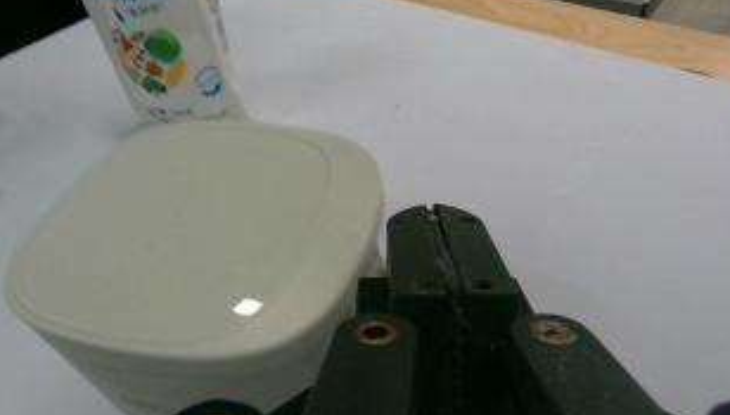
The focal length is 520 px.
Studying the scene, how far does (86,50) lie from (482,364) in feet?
1.619

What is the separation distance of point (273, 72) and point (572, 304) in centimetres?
27.6

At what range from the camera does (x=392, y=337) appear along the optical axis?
7.0 cm

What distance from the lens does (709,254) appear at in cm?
23.3

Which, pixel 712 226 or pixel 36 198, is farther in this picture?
pixel 36 198

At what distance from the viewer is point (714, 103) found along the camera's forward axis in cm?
30.6

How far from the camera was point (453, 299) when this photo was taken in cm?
8.1

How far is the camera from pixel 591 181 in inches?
10.83

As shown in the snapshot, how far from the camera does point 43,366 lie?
240 millimetres

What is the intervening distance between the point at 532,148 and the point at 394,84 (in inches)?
4.43

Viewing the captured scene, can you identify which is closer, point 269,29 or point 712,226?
point 712,226

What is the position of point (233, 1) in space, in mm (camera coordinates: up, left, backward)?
(195, 124, -495)

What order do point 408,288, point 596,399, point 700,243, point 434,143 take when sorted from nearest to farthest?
point 596,399 → point 408,288 → point 700,243 → point 434,143

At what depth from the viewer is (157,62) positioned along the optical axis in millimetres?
309

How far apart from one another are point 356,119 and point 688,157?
0.197 metres

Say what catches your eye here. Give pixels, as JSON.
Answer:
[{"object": "lid", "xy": [190, 247]}]

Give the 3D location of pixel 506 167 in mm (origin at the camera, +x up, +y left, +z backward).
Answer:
(23, -80, -291)

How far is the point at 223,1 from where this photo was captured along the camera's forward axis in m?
0.497
